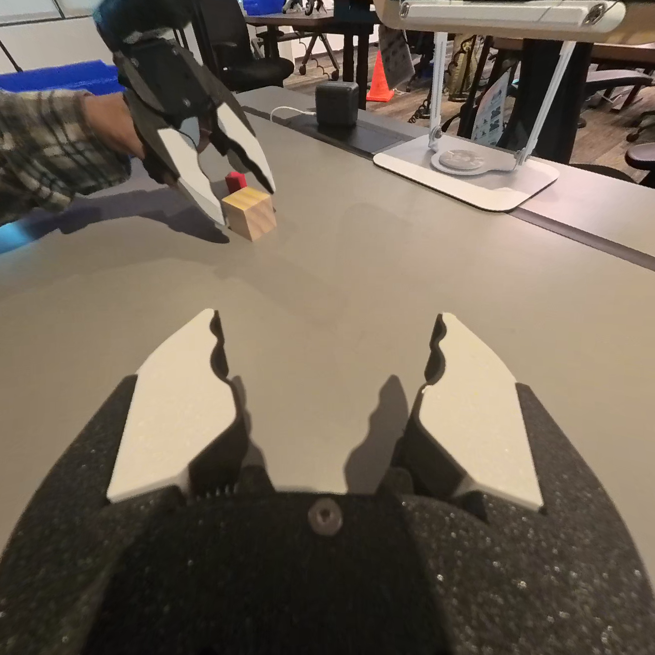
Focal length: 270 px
**I want to know how far point (636, 357) is from the camera. [cm] Digits only.**
20.4

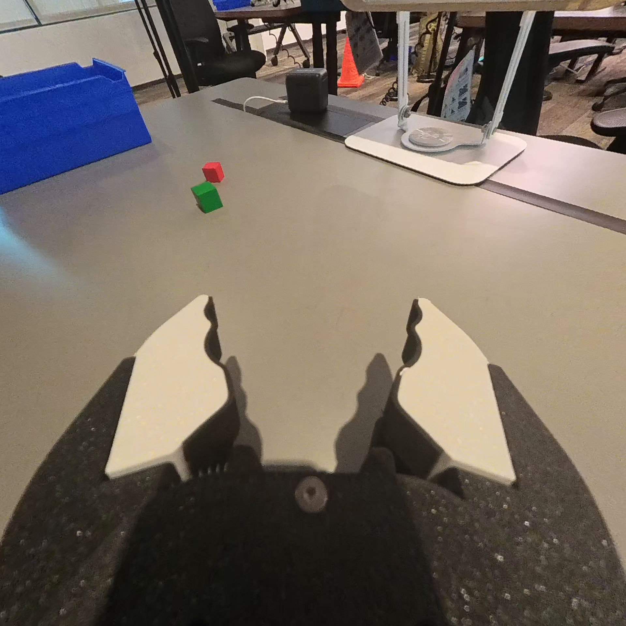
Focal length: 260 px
**I want to know how far point (348, 70) is from the camera. [cm] Digits only.**
302.9

